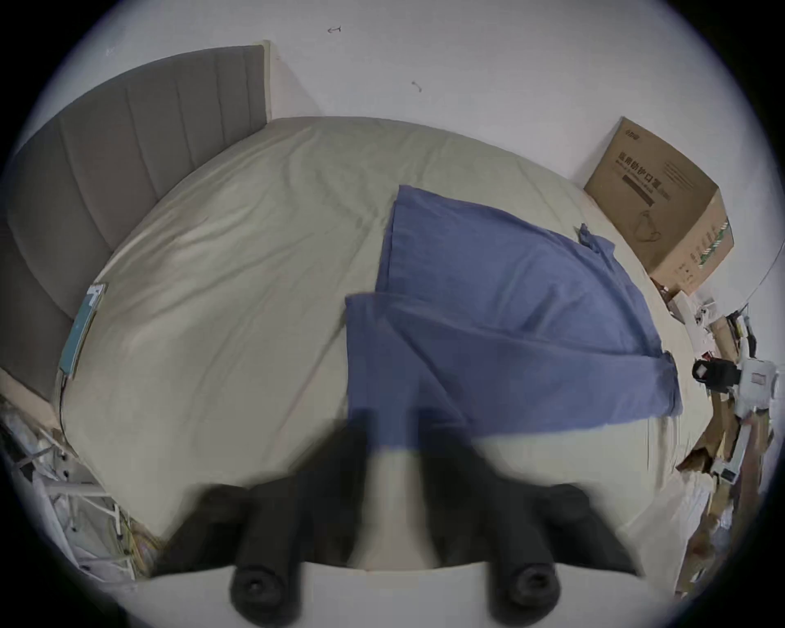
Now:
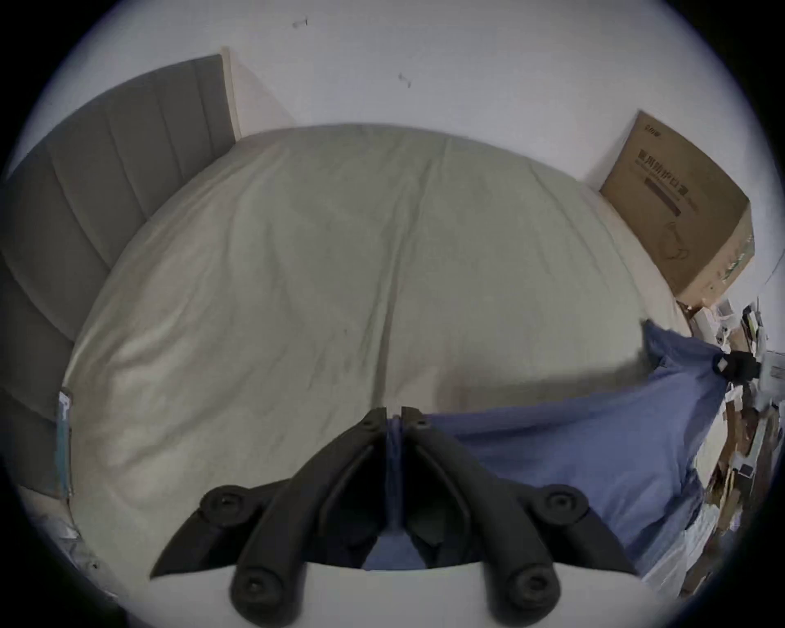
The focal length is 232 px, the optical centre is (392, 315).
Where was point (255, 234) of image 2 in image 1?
[307, 175]
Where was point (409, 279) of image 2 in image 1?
[416, 204]
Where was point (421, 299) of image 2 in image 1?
[423, 214]
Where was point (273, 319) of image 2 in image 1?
[326, 214]
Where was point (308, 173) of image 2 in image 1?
[341, 147]
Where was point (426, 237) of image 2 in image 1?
[428, 187]
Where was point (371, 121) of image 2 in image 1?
[386, 117]
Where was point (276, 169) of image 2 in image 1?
[314, 142]
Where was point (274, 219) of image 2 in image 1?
[320, 169]
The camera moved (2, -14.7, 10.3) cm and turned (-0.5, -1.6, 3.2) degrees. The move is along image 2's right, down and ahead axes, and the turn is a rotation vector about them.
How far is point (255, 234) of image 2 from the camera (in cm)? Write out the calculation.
Match in image 1: (307, 175)
Lens distortion: too large to triangulate
Depth ≈ 26.6 cm
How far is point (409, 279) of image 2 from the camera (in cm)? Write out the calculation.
Match in image 1: (416, 204)
Lens distortion: too large to triangulate
Depth ≈ 24.6 cm
